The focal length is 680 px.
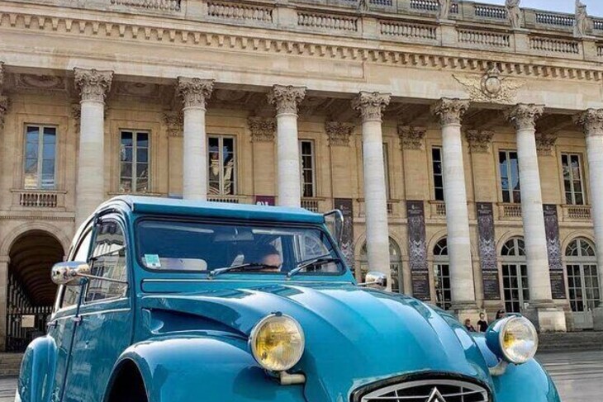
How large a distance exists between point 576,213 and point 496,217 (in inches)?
173

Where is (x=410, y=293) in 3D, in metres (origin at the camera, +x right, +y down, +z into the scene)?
(4.65, 3.93, 28.64)

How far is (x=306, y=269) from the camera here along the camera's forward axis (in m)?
4.83

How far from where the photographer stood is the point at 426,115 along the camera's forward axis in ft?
98.6

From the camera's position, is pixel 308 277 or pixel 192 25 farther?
pixel 192 25

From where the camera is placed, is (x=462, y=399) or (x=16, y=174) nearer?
(x=462, y=399)

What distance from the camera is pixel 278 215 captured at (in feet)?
16.5

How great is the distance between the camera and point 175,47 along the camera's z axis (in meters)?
24.6

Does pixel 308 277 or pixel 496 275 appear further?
pixel 496 275

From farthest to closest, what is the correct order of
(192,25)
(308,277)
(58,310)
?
(192,25)
(58,310)
(308,277)

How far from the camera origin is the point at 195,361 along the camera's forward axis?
320cm

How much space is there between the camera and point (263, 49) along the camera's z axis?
84.1ft

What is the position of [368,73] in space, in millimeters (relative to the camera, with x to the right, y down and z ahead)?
(2655, -5045, 26735)

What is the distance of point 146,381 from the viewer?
3257mm

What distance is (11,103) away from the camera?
84.9 ft

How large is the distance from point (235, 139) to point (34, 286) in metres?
20.0

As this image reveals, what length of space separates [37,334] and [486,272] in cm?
1833

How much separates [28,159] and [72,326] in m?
22.7

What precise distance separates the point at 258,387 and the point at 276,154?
25.4 meters

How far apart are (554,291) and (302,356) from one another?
27.7 metres

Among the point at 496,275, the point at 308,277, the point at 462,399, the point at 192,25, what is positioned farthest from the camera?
the point at 496,275

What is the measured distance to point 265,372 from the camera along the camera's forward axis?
10.4 ft

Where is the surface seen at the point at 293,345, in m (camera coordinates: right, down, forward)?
(-0.04, 0.67, 3.11)
